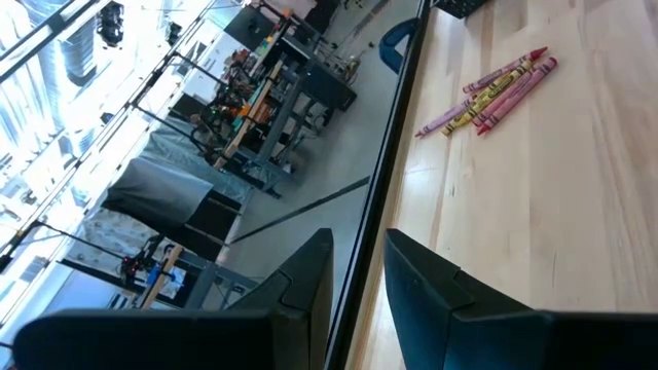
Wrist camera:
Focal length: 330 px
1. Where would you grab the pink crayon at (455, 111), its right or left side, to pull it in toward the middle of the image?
Left.
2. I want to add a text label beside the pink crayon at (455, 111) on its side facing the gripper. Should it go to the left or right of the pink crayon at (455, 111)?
Left.
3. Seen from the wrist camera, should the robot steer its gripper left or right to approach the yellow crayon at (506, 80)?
Right.
